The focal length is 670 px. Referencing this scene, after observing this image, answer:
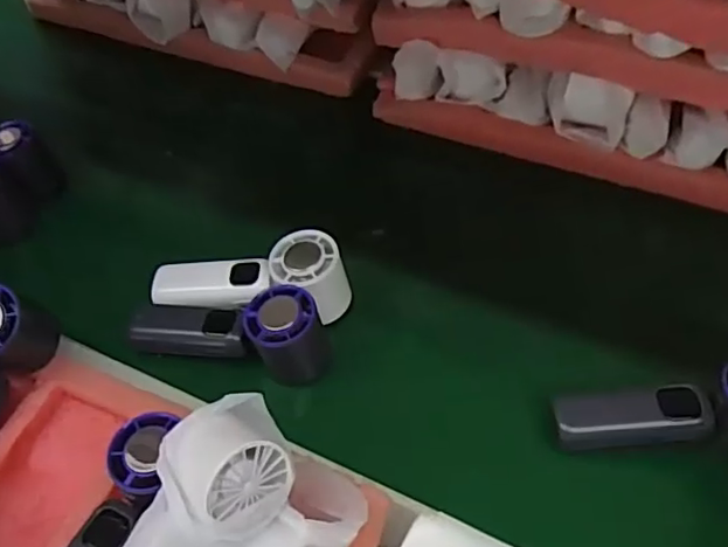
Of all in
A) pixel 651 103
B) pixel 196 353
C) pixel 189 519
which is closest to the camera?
pixel 189 519

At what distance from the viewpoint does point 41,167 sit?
0.64 m

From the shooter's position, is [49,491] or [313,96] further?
[313,96]

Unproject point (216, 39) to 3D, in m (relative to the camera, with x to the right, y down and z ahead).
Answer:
(-0.157, -0.246, 0.719)

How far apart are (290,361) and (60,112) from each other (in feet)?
1.74

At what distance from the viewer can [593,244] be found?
0.63 metres

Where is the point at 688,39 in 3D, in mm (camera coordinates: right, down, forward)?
(237, -171, 536)

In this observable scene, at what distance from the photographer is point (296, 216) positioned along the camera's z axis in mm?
791

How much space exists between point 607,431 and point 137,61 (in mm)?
714

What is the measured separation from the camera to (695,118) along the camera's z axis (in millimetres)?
585

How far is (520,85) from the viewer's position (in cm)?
65.0

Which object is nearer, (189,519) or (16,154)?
(189,519)

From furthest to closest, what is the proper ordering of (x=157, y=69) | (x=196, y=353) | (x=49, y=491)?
(x=157, y=69), (x=196, y=353), (x=49, y=491)

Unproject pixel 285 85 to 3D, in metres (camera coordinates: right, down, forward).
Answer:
(-0.086, -0.201, 0.739)

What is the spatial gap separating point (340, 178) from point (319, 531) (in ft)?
1.56

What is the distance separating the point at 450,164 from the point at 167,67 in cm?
43.1

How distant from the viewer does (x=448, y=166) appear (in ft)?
2.19

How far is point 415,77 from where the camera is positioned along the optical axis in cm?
65.9

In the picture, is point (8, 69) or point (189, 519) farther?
point (8, 69)

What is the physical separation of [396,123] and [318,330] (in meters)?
0.26

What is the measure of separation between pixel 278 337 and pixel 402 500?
138mm

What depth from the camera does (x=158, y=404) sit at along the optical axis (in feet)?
1.55

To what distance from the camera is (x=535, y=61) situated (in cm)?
61.4
